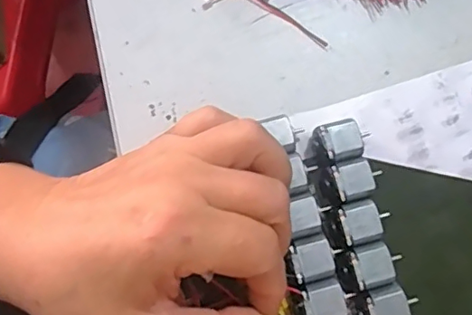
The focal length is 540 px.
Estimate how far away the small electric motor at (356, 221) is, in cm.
25.6
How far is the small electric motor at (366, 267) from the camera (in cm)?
25.3
